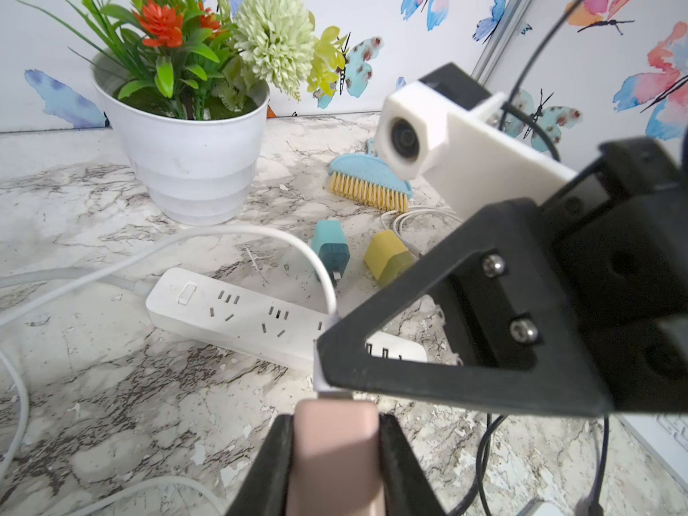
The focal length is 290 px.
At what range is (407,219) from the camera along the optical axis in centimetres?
39.1

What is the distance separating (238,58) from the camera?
22.7 cm

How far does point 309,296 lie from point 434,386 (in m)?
0.21

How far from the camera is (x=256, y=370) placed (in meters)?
0.22

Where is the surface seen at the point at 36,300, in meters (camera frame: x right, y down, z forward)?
(-0.234, 0.030, 0.206)

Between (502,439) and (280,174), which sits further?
(280,174)

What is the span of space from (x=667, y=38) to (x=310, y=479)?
777 millimetres

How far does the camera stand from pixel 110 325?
0.690 ft

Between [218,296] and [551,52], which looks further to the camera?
[551,52]

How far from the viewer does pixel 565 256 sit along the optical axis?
0.281 ft

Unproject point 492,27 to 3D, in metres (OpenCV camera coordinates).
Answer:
(0.315, -0.461, 0.644)

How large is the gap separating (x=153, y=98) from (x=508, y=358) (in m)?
0.26

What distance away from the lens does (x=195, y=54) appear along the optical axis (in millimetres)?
196

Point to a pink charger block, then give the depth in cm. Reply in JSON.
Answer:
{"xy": [331, 460], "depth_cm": 7.3}

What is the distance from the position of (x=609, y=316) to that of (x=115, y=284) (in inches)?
11.75

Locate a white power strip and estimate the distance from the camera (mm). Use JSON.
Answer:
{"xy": [233, 317], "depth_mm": 216}

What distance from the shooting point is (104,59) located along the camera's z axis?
0.675 feet

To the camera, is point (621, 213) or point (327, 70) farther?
point (327, 70)

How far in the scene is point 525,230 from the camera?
0.292ft
